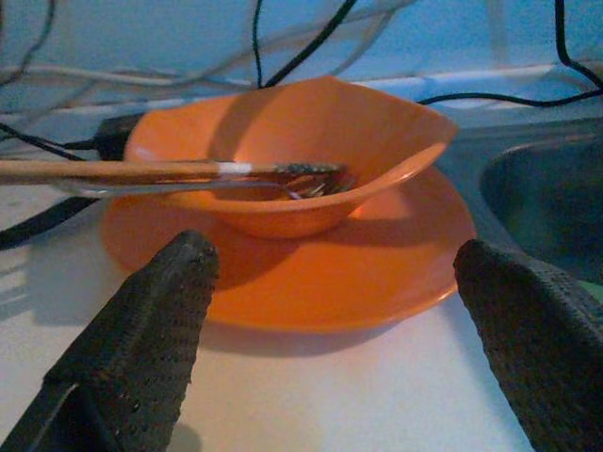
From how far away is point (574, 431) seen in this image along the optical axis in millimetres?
62

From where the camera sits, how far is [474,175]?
315mm

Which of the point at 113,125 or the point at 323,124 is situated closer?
the point at 323,124

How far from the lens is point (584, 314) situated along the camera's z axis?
64 millimetres

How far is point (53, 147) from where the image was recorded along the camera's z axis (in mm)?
368

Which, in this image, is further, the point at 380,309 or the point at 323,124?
the point at 323,124

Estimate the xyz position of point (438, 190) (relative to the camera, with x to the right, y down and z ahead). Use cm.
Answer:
(8.9, -2.5, 26.1)

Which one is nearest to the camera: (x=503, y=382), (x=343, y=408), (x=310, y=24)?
(x=503, y=382)

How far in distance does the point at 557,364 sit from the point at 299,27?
1.180 feet

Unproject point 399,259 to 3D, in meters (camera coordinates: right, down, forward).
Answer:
(0.052, 0.019, 0.220)

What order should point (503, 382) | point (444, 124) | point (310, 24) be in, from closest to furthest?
point (503, 382) → point (444, 124) → point (310, 24)

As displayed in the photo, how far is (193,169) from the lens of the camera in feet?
0.634

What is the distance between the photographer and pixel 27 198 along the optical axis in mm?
315

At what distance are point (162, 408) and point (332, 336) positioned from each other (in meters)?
0.123

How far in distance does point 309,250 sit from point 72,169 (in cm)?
13.0

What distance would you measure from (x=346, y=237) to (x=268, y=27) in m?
0.229

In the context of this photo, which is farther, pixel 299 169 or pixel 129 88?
pixel 129 88

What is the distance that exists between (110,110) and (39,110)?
67 mm

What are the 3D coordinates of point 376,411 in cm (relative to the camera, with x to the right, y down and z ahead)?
(2.8, 7.5, 15.5)

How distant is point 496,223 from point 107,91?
1.211 ft

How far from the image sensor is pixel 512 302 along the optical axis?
77 millimetres

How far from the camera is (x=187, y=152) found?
0.271m

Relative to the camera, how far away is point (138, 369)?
2.44 inches
